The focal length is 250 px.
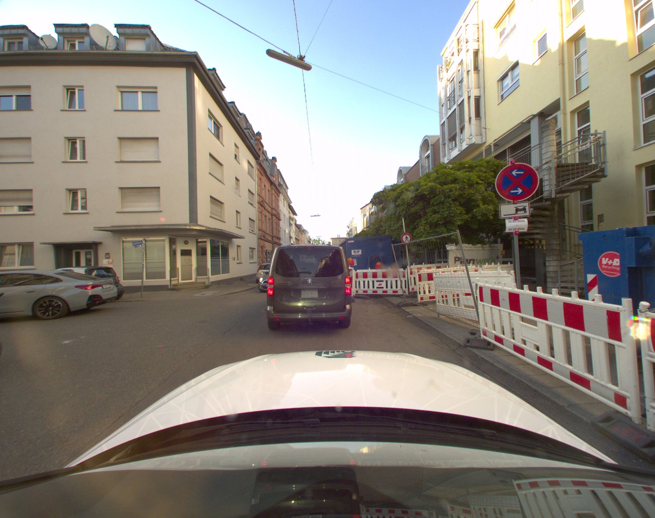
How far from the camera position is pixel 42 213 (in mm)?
13080

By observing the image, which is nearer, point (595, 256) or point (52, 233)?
point (595, 256)

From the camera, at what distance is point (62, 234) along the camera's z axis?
13.1 m

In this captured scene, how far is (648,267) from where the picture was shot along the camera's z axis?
2.90 meters

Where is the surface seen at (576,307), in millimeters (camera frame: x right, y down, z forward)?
(2414, 485, 2426)

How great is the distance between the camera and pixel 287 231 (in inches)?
1883

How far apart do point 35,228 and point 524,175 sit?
21.0 metres

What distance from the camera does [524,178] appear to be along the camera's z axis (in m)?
3.88

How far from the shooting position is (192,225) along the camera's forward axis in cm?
1343

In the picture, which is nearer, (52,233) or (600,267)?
(600,267)

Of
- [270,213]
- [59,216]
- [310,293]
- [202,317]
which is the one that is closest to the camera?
[310,293]

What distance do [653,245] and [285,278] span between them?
5213mm

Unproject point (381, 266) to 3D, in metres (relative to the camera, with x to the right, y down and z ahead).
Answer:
(2.31, 0.40, 11.47)

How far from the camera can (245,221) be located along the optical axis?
72.4ft

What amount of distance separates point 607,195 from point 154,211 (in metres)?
19.9

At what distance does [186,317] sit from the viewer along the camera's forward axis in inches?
273

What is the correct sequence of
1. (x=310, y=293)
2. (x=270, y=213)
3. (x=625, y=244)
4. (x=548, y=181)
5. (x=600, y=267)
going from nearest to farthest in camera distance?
(x=625, y=244), (x=600, y=267), (x=310, y=293), (x=548, y=181), (x=270, y=213)

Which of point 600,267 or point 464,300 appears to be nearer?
point 600,267

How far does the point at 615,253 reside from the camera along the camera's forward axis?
3078 mm

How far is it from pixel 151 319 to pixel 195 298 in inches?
183

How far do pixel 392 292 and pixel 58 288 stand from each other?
10.7m

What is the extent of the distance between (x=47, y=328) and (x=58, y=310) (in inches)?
56.1

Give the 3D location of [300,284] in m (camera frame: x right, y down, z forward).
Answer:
(-0.66, 0.56, 5.08)
